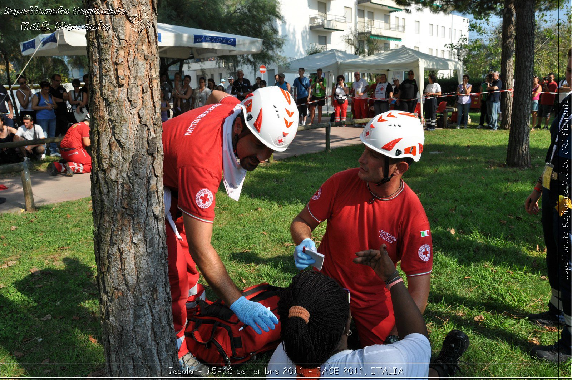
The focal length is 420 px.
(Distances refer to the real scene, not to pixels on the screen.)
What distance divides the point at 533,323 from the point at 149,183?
3.32 meters

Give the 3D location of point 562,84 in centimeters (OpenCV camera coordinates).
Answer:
(204, -78, 309)

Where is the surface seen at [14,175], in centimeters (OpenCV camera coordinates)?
(-626, -34, 967)

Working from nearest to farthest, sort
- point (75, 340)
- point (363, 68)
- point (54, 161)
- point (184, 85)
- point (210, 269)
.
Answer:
point (210, 269) → point (75, 340) → point (54, 161) → point (184, 85) → point (363, 68)

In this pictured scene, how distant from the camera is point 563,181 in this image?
9.95ft

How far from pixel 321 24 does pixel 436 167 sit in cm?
4151

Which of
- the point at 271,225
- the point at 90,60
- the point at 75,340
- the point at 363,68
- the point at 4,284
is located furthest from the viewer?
the point at 363,68

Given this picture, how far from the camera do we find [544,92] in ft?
49.4

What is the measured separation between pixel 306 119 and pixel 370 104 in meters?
2.97

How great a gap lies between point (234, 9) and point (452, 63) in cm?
1426

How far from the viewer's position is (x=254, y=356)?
10.2 feet

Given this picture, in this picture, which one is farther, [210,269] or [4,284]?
[4,284]

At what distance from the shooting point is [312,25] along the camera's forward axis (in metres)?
46.7

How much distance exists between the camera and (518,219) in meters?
5.67

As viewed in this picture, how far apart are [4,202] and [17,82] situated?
25.4 feet

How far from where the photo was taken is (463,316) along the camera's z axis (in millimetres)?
3670

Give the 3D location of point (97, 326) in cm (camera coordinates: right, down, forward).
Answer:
(-161, 116, 358)

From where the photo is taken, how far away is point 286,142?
8.90 feet

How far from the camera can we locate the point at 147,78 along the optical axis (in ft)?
6.96

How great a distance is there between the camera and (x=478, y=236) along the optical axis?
16.9ft

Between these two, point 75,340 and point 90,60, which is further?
point 75,340

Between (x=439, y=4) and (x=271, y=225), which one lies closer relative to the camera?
(x=271, y=225)

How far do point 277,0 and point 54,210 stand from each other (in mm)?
29576
